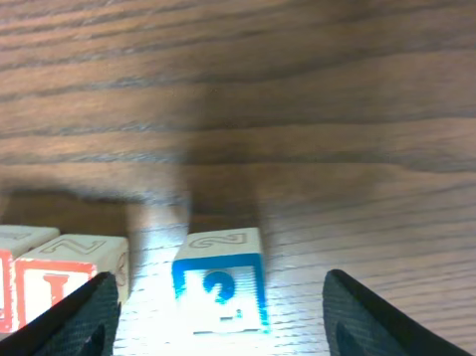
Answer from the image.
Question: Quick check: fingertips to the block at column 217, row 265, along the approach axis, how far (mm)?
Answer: 10 mm forward.

